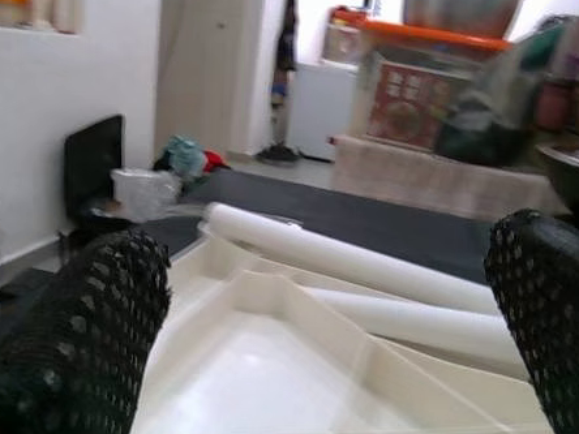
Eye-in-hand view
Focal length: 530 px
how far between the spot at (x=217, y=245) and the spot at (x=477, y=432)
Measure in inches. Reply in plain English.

The direct distance between the spot at (x=217, y=245) and the spot at (x=477, y=432) works out to 10.2 in.

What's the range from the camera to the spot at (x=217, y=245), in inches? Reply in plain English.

The spot at (x=217, y=245) is at a depth of 17.7 in.

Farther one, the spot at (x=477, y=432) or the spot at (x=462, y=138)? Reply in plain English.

Measured from the camera, the farther of the spot at (x=477, y=432) and the spot at (x=462, y=138) is the spot at (x=462, y=138).

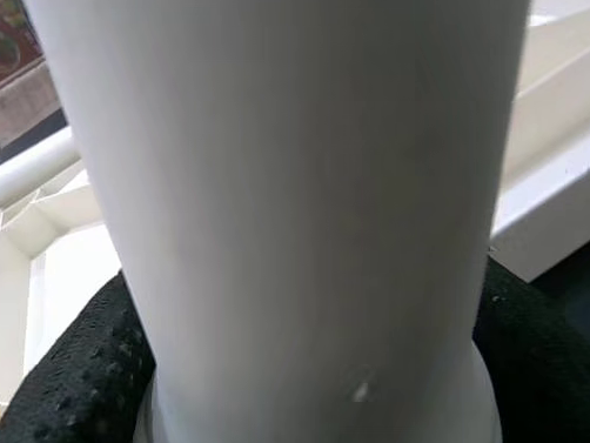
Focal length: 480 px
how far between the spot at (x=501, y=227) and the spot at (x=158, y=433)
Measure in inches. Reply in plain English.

The direct distance between the spot at (x=501, y=227) and the spot at (x=158, y=433) works out to 5.1 in.

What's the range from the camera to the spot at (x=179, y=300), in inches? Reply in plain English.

The spot at (x=179, y=300) is at a depth of 2.3 in.

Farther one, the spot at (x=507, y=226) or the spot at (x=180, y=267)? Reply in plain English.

Measured from the camera, the farther of the spot at (x=507, y=226) and the spot at (x=180, y=267) is the spot at (x=507, y=226).

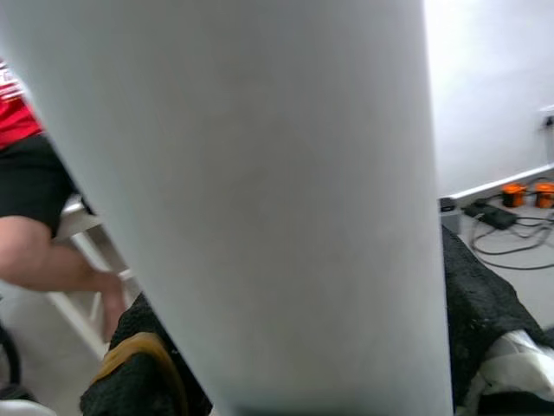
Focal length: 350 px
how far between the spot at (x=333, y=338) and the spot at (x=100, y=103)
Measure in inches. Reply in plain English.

The direct distance between the spot at (x=333, y=338) and the spot at (x=100, y=103) works out to 2.2 in.

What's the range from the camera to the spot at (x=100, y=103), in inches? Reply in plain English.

The spot at (x=100, y=103) is at a depth of 2.4 in.

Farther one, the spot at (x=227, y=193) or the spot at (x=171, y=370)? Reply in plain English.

Measured from the camera, the farther of the spot at (x=227, y=193) and the spot at (x=171, y=370) is the spot at (x=171, y=370).

